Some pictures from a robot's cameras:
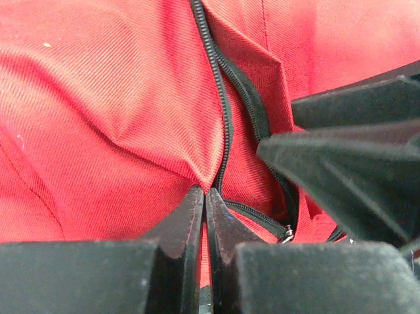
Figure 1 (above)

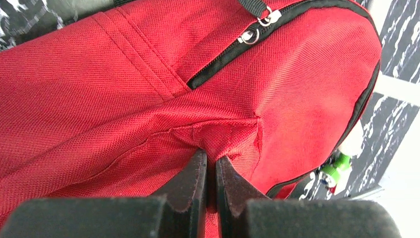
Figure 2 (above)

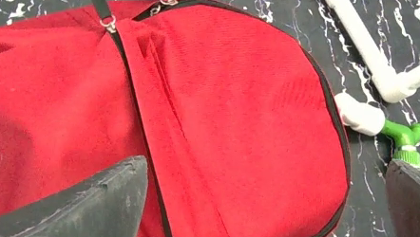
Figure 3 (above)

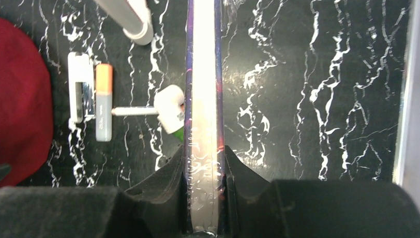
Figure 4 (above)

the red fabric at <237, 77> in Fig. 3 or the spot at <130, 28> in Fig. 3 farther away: the red fabric at <237, 77> in Fig. 3
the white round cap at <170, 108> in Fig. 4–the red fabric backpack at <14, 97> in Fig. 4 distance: 197 millimeters
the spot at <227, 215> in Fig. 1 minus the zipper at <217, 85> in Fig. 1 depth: -67 millimeters
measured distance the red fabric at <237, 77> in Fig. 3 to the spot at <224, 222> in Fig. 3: 149 millimeters
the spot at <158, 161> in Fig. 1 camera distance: 171 millimeters
